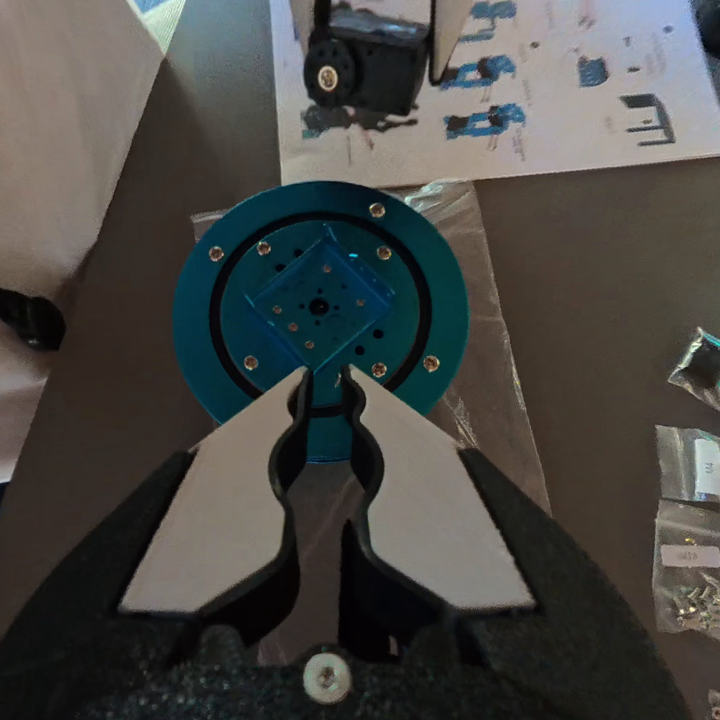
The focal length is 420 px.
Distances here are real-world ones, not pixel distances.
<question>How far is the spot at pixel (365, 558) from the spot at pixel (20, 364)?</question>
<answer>Close to 25.7 cm.</answer>
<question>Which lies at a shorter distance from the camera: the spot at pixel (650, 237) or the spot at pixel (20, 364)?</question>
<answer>The spot at pixel (20, 364), by the look of it.</answer>
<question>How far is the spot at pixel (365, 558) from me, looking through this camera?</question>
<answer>Around 6.7 cm.</answer>
